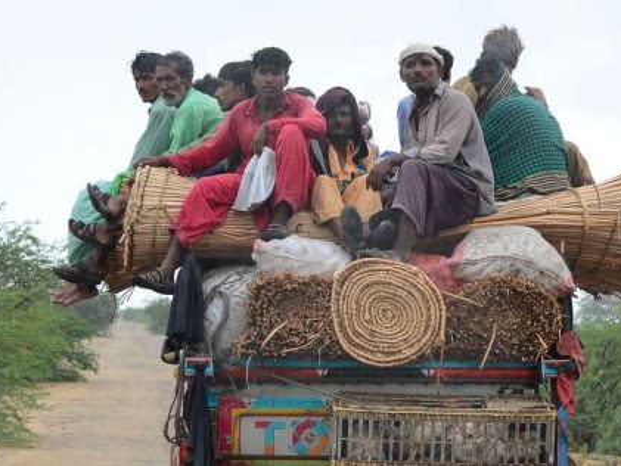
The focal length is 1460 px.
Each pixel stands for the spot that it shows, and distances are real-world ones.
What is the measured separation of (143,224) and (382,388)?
1204mm

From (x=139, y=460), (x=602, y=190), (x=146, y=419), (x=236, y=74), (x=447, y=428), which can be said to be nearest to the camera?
(x=447, y=428)

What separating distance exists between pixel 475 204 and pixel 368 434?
1.19m

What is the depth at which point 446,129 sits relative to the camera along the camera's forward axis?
5.95m

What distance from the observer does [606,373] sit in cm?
1720

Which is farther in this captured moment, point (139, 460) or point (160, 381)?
point (160, 381)

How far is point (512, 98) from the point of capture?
6.62 m

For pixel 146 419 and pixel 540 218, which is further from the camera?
pixel 146 419

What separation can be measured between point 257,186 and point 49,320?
13645mm

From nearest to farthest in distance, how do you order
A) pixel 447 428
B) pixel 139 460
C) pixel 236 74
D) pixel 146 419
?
pixel 447 428, pixel 236 74, pixel 139 460, pixel 146 419

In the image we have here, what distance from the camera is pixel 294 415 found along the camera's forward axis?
5285mm

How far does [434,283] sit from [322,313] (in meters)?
0.42

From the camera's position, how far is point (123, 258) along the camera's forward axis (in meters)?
6.10

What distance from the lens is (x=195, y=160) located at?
6.47 m

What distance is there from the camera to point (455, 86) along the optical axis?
23.6ft

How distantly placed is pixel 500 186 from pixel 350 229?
1.10 m

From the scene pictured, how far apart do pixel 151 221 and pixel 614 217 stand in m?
1.84

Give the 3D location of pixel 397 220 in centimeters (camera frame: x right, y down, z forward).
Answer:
(33, -5, 553)

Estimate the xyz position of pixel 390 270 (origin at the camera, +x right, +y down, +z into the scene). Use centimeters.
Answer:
(28, 13, 516)

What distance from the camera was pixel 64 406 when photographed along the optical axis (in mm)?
20932

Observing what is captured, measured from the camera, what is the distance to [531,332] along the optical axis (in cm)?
523

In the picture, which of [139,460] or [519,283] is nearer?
[519,283]

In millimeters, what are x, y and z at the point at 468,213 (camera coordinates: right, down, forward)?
(620, -78, 5713)
